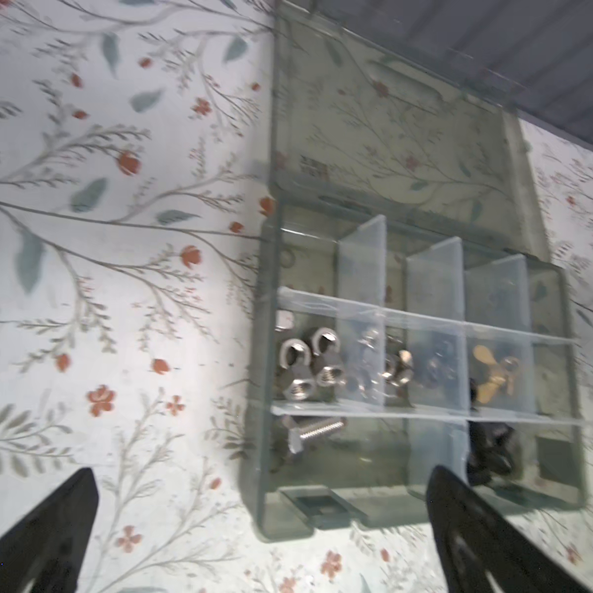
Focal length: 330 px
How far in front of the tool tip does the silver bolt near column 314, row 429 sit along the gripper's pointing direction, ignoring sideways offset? 4.3 inches along the approach axis.
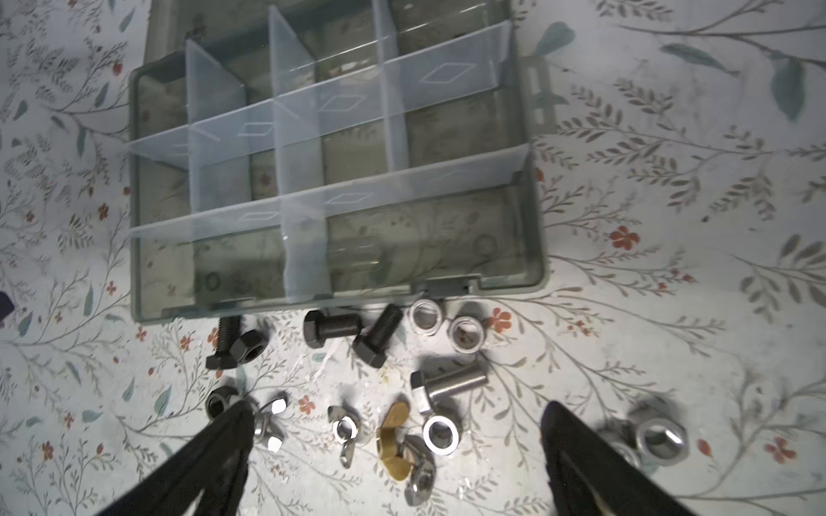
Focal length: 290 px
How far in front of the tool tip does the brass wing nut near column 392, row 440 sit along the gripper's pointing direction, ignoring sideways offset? 2.5 inches along the approach axis.
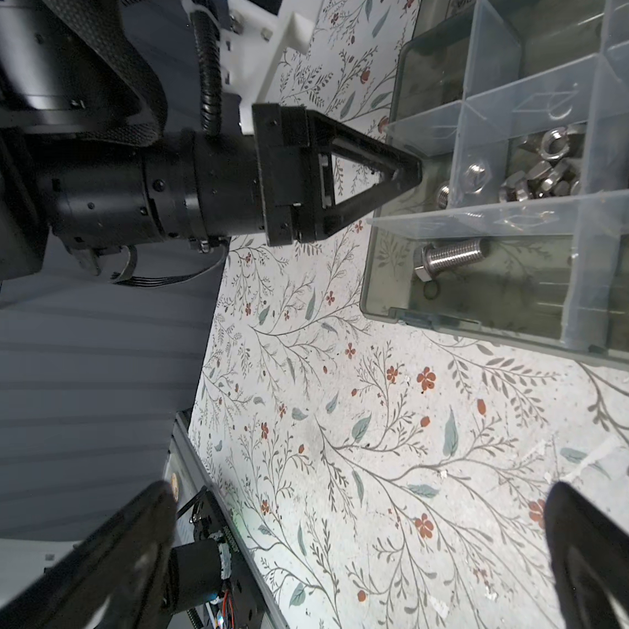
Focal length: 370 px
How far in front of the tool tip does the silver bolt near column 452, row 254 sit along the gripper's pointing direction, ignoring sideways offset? 7.1 inches along the approach axis.
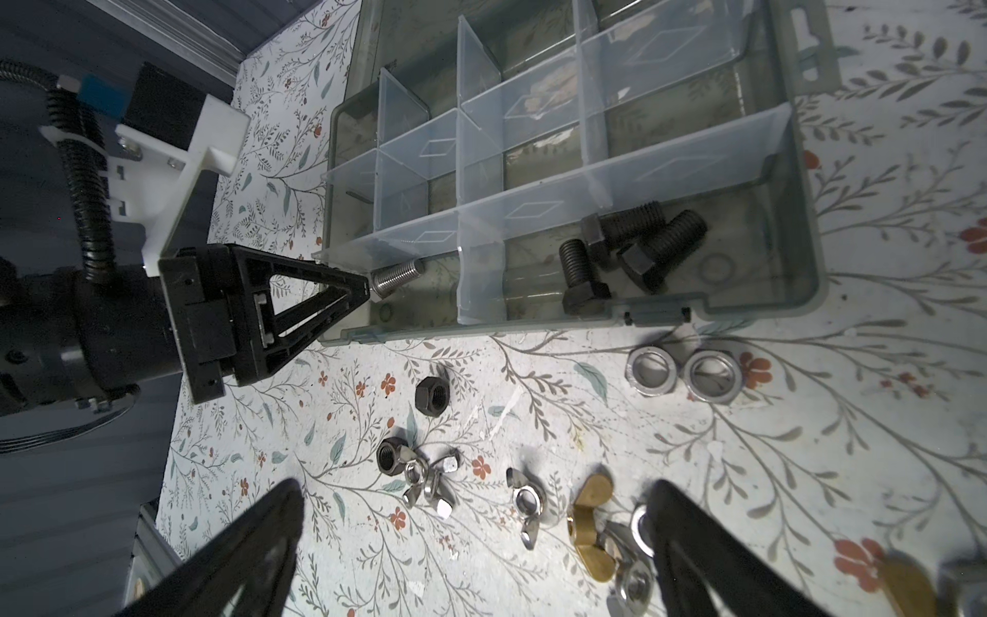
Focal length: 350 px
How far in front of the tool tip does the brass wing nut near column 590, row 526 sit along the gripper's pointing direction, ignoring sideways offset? 2.0 inches along the approach axis.
